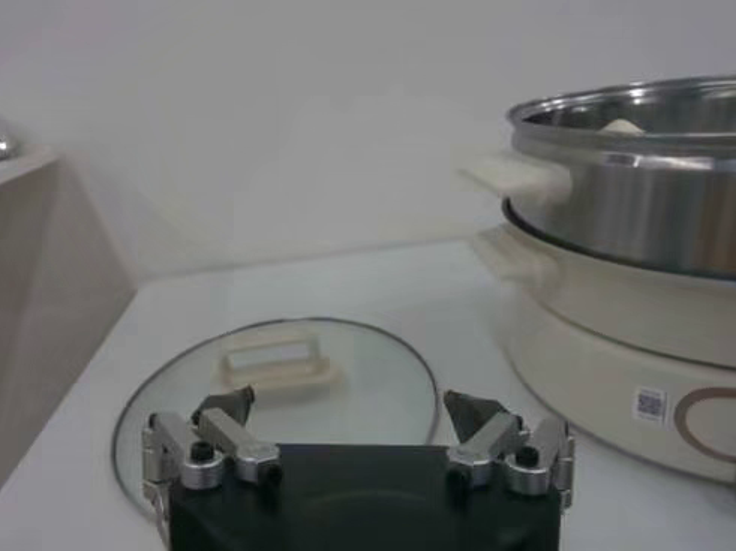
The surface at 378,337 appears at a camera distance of 512mm.
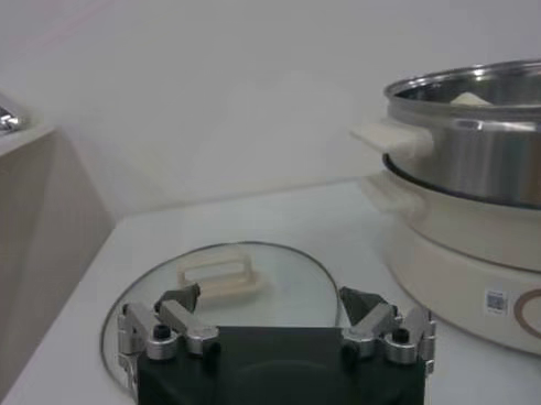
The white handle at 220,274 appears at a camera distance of 420mm.
